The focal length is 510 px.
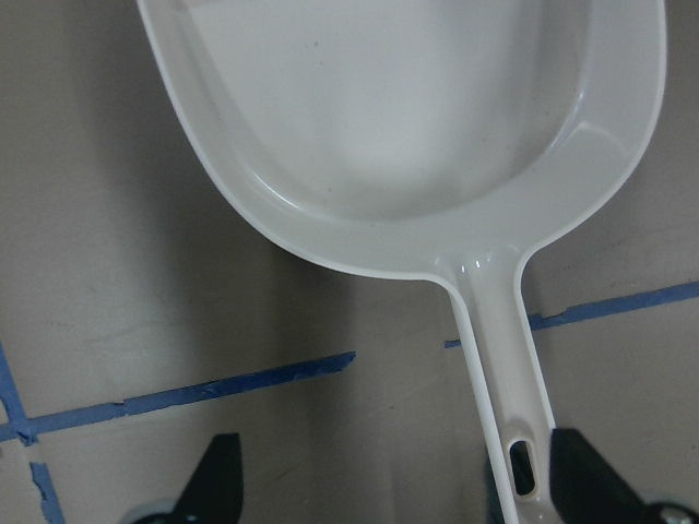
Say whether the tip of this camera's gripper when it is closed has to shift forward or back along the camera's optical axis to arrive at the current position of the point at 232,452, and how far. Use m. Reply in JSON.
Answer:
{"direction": "back", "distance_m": 0.025}

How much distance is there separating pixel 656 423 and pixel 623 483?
25.4 cm

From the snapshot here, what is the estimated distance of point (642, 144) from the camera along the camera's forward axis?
0.222m

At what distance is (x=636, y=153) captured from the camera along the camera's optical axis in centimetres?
22.2

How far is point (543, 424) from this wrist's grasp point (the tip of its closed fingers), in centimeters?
9.7

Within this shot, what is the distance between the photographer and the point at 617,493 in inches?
4.36

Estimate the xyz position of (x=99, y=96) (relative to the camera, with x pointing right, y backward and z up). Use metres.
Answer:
(-0.123, -0.246, 0.081)

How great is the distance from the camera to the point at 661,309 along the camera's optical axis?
12.11 inches

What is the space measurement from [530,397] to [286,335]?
130 mm

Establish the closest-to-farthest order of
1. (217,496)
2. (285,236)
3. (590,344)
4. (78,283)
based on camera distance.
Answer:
(217,496) → (285,236) → (78,283) → (590,344)

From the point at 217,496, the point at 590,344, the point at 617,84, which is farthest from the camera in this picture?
the point at 590,344

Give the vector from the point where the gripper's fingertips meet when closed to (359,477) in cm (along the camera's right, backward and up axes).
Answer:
(-0.8, -14.6, -7.2)

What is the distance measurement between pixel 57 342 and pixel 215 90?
156mm

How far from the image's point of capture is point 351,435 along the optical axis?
299 mm

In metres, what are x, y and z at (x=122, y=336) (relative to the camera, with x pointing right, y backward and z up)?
(-0.123, -0.271, -0.039)

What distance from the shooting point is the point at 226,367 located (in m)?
0.282

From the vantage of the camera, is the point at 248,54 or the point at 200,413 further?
the point at 200,413

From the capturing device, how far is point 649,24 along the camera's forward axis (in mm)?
228

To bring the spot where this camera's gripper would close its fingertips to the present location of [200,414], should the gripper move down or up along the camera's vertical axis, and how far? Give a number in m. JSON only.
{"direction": "down", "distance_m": 0.027}

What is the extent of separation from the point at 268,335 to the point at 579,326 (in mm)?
184

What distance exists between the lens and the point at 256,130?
25.7 centimetres

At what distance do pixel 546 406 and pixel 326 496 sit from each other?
15.2 cm

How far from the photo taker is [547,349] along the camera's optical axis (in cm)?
30.4

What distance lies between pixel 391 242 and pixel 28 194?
182 mm

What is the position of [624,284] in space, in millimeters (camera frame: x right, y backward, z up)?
(162, -301, -12)

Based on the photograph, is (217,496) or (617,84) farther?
(617,84)
